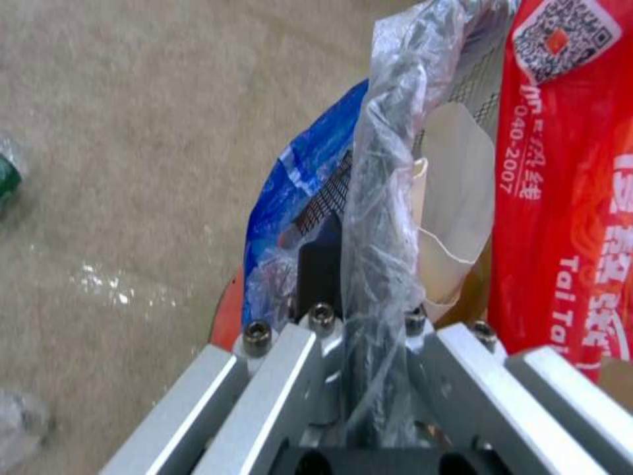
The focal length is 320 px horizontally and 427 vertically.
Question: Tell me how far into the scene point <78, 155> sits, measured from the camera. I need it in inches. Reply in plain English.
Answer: The distance from the camera to point <78, 155> comes out to 19.0 in.

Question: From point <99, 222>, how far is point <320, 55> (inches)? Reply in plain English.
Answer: In the real scene, point <99, 222> and point <320, 55> are separated by 22.1 in, point to point.

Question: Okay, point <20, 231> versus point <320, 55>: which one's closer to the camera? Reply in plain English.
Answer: Checking point <20, 231> against point <320, 55>, the one with less depth is point <20, 231>.

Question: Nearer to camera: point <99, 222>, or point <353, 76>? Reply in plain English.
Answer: Out of point <99, 222> and point <353, 76>, closest to the camera is point <99, 222>.

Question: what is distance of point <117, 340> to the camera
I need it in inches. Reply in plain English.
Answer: Point <117, 340> appears at a camera distance of 15.5 in.

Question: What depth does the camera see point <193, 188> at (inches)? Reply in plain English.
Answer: Point <193, 188> sits 20.4 in from the camera.

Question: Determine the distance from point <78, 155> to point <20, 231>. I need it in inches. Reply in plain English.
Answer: As the crow flies, point <78, 155> to point <20, 231> is 4.5 in.

